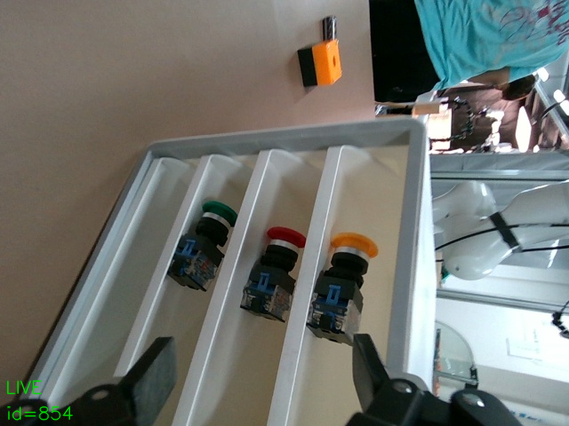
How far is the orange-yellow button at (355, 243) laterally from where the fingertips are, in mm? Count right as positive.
61

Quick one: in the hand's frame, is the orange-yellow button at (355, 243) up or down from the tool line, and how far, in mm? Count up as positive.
34

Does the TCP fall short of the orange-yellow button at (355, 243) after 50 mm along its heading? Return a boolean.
True

